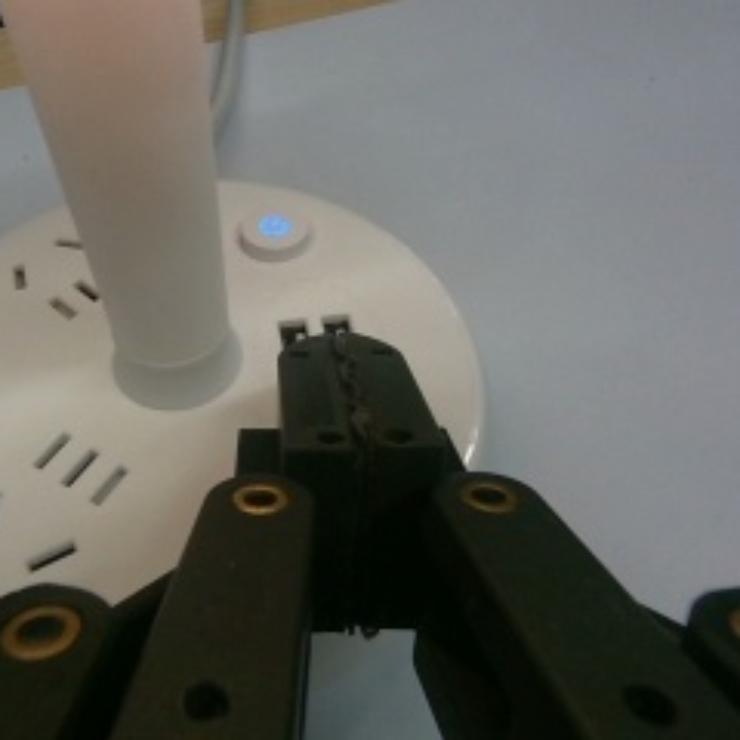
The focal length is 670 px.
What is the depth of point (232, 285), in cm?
13.9
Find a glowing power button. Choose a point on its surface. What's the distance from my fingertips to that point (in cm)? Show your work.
Where the fingertips would meet: pixel (328, 414), depth ≈ 11.4 cm
Glowing power button: pixel (272, 229), depth ≈ 14.7 cm
Forward = object depth - fingertip depth = 14.7 - 11.4 = 3.3 cm
Right of the fingertips ≈ -0.9 cm
Down from the fingertips ≈ -3.8 cm
Straight-line distance = sqrt(forward^2 + right^2 + down^2) = sqrt(3.3^2 + (-0.9)^2 + (-3.8)^2) = 5.1 cm
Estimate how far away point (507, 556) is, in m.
0.063
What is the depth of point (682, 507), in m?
0.139
